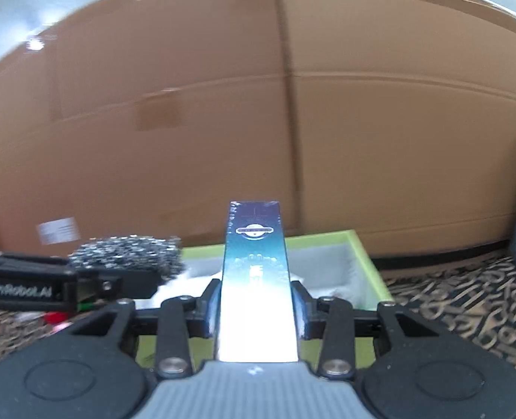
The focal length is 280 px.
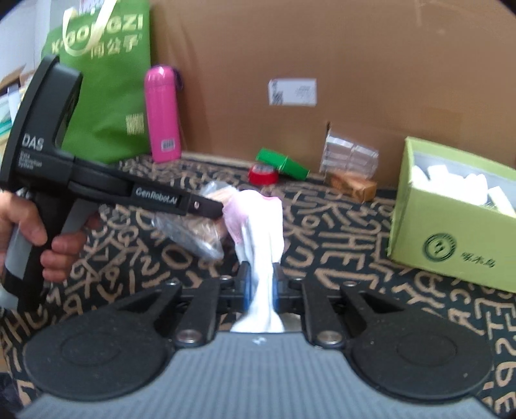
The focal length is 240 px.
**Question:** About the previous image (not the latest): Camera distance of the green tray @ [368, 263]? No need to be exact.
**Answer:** 11 inches.

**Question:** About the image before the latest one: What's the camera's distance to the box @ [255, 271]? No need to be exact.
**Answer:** 5 inches.

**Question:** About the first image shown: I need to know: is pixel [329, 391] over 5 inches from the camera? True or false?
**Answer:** False.

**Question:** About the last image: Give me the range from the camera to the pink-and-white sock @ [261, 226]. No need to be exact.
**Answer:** 6 inches.

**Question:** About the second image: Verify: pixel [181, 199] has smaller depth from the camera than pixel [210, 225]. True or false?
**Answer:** True.

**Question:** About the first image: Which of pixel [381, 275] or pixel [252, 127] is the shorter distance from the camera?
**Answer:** Pixel [252, 127].

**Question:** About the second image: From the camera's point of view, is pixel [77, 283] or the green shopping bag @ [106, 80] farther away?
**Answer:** The green shopping bag @ [106, 80].

